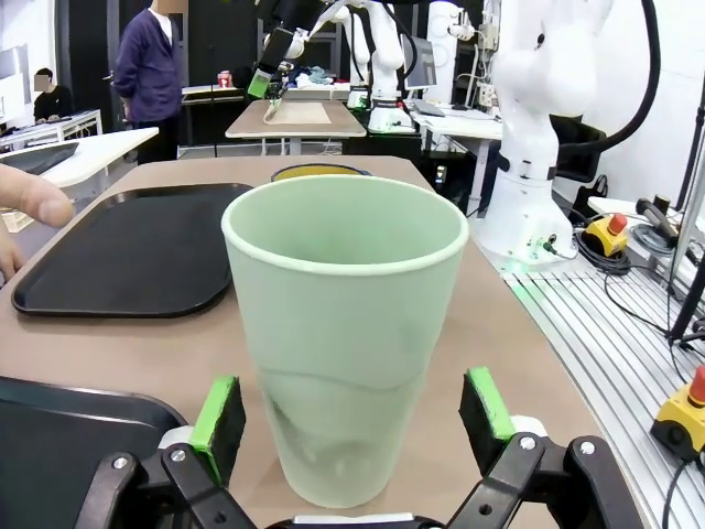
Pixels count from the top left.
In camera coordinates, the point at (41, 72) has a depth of 306 centimetres.
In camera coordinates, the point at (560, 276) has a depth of 71 centimetres.
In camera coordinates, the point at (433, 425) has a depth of 25 centimetres.
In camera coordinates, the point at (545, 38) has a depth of 54 centimetres.
